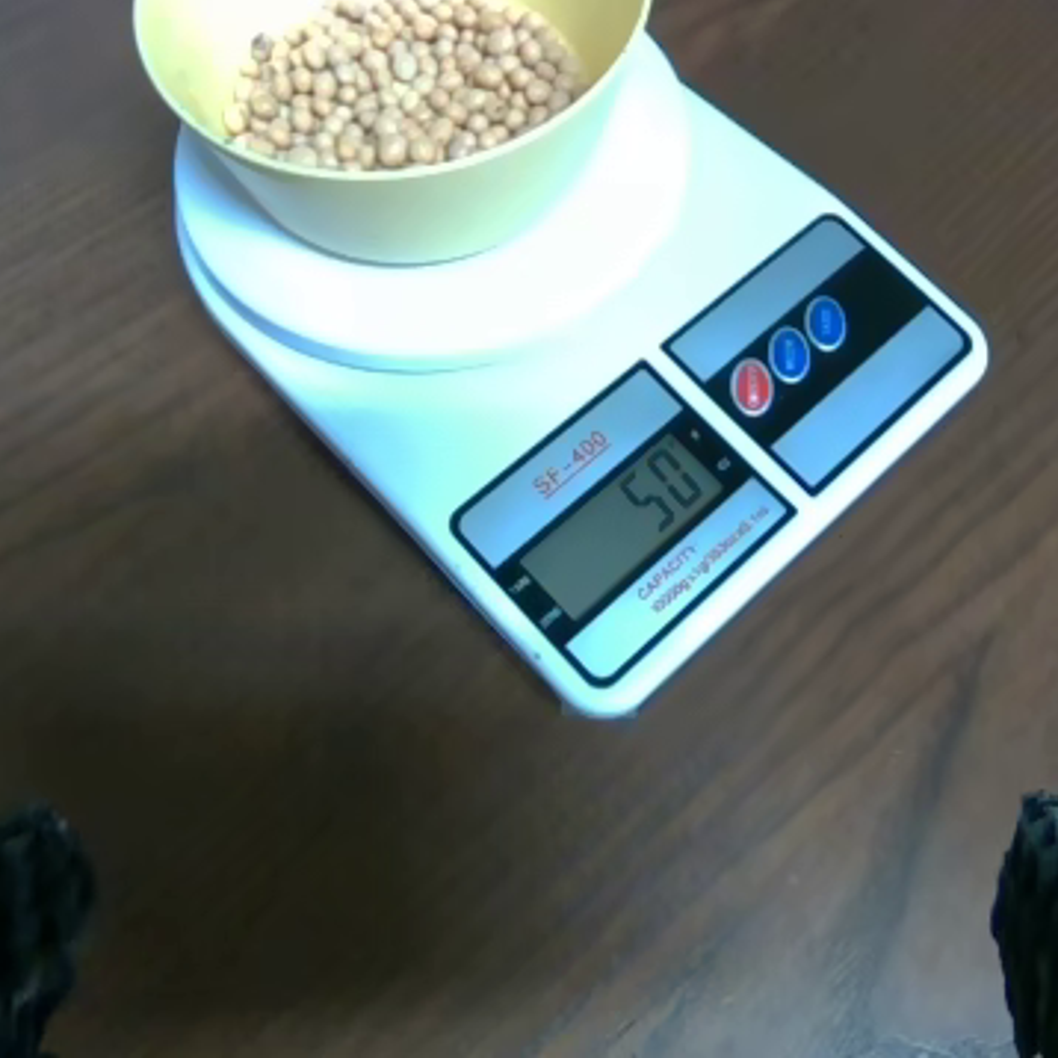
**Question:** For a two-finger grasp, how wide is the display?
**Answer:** 1.9 centimeters

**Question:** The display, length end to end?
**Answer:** 5.0 centimeters

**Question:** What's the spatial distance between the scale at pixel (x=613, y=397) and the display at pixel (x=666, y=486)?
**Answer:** 2.7 centimeters

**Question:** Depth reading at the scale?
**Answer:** 24.3 centimeters

